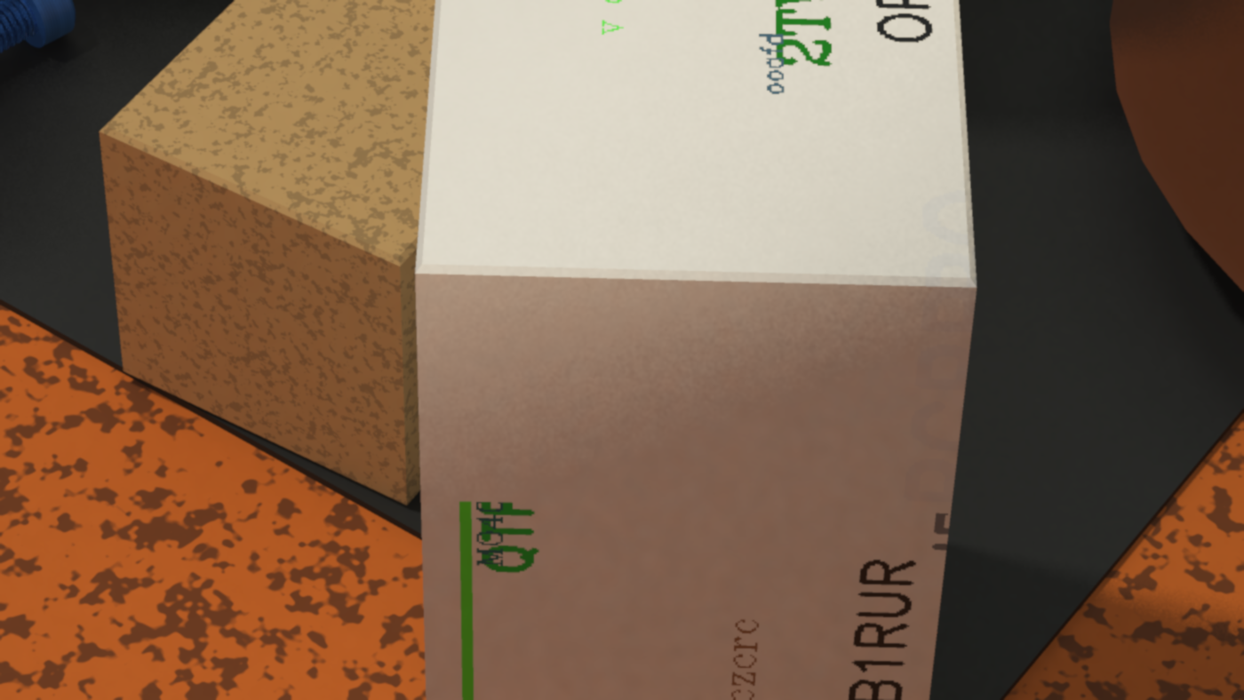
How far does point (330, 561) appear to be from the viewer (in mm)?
612

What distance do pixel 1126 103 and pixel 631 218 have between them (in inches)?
7.73

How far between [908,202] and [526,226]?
0.046m

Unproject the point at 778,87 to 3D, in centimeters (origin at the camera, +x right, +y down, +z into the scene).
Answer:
(1.9, -3.2, 50.0)

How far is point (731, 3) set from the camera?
0.511 metres

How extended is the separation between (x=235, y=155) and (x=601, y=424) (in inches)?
4.67

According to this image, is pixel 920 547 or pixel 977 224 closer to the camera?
pixel 920 547

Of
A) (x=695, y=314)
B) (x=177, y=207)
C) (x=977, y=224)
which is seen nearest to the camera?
(x=695, y=314)

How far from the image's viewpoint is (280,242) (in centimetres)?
59.2

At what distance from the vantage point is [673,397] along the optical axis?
0.492m

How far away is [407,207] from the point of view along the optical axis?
1.927 feet

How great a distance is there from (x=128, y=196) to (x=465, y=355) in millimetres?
132

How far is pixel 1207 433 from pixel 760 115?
0.160 metres

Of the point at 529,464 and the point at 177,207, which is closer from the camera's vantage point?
the point at 529,464

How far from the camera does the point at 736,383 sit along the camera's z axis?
490 millimetres

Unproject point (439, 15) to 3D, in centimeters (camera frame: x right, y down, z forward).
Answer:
(-2.3, -4.2, 50.9)

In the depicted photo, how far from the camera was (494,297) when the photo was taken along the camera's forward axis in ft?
1.575

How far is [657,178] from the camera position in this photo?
489mm

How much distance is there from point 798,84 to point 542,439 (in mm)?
54

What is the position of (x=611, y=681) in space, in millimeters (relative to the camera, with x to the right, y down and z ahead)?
(-1, 44, 531)

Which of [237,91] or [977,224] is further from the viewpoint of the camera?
[977,224]

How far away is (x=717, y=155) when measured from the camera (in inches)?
19.35

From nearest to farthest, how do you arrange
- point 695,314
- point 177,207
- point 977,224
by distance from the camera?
point 695,314 < point 177,207 < point 977,224
